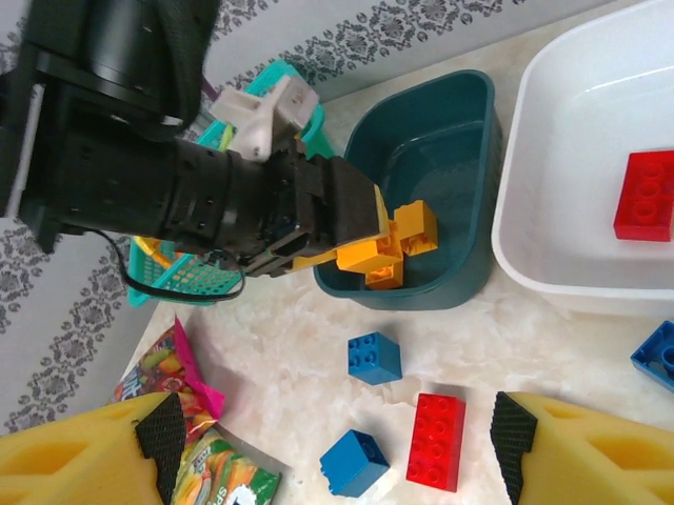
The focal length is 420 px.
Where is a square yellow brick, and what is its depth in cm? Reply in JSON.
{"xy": [415, 218], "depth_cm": 39.5}
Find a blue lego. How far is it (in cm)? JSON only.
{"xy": [354, 462], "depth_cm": 31.8}
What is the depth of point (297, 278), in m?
0.517
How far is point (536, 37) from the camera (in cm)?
46.1
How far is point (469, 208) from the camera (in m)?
0.403
